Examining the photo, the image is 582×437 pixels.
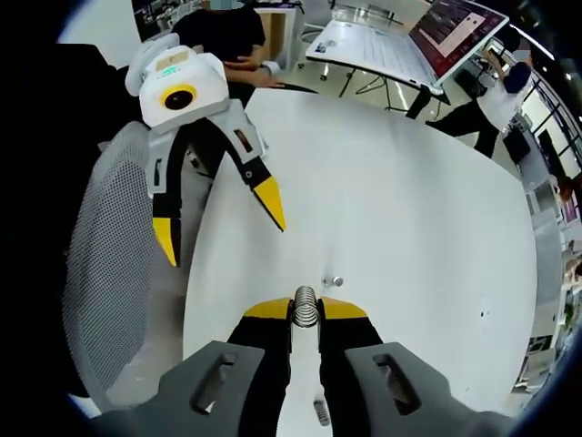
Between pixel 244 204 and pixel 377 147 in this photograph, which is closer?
pixel 244 204

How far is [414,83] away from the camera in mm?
237

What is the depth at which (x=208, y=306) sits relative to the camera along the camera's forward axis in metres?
0.229

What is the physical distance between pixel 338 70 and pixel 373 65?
2121mm

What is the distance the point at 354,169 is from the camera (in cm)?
32.5

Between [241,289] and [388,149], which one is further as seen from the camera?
[388,149]

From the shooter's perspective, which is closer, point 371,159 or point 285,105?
point 371,159

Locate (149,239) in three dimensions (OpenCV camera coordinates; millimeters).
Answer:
(-210, 36, 211)

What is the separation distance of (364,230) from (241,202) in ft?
0.637

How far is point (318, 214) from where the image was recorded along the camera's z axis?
0.291 meters

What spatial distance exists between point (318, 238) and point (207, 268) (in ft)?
0.548

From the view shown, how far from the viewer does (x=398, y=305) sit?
0.247m

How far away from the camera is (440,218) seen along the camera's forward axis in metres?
0.307

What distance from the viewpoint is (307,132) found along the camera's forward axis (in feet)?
1.144

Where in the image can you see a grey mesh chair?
(109, 273)

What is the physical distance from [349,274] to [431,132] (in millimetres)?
445

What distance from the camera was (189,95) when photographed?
0.344ft

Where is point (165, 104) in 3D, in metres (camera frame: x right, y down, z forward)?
(-0.097, -0.081, 0.099)
